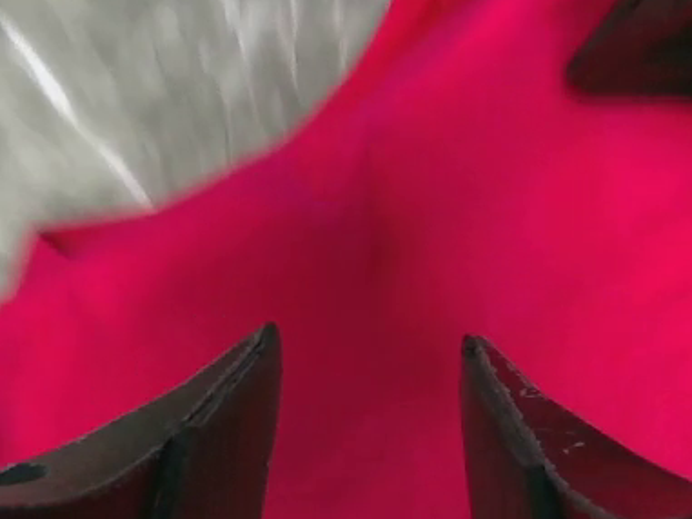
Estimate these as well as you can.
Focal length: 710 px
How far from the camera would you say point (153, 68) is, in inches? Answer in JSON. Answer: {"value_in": 9.3}
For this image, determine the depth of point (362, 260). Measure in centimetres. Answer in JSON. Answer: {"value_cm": 22.7}
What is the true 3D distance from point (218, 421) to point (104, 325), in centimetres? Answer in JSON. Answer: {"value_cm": 12.6}
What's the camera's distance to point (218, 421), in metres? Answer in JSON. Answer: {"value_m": 0.101}
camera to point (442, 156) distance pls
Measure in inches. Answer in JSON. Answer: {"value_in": 9.2}
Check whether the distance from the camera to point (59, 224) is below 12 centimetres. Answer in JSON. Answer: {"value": false}
